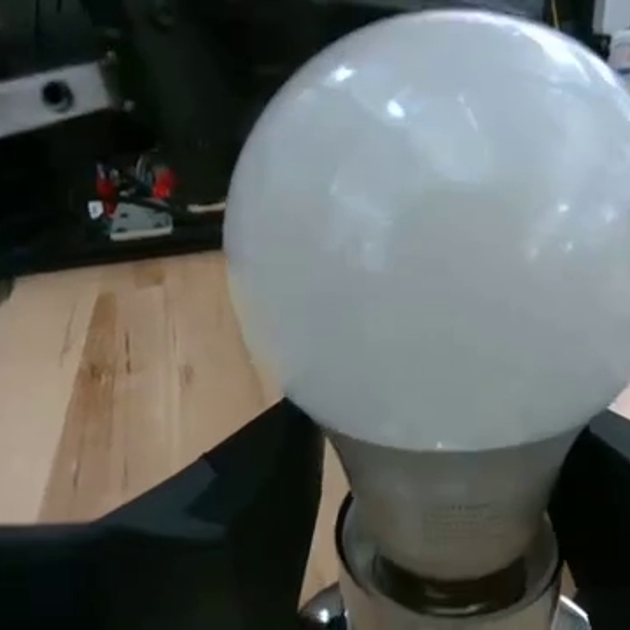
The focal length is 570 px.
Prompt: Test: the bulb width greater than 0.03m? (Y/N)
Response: Y

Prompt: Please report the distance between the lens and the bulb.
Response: About 0.058m.

